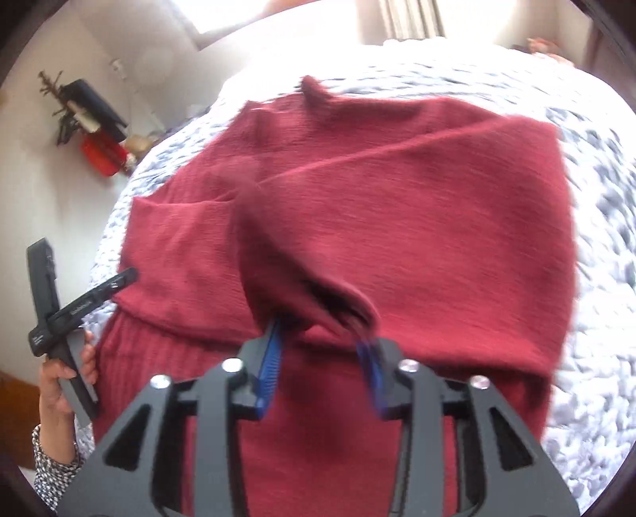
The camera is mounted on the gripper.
Find the depth of the spot at pixel [460, 324]. I need it in metres.

0.117 m from the camera.

Judging from the image, how far is the spot at pixel [514, 201] from the spot at pixel [229, 208], in metres?

Around 0.233 m, point to point.

How do the spot at pixel [514, 201] and the spot at pixel [229, 208] compare, which is closer to the camera?

The spot at pixel [514, 201] is closer to the camera.

What's the 3D distance the spot at pixel [517, 189] to the spot at pixel [519, 285], in metres?

0.061 m

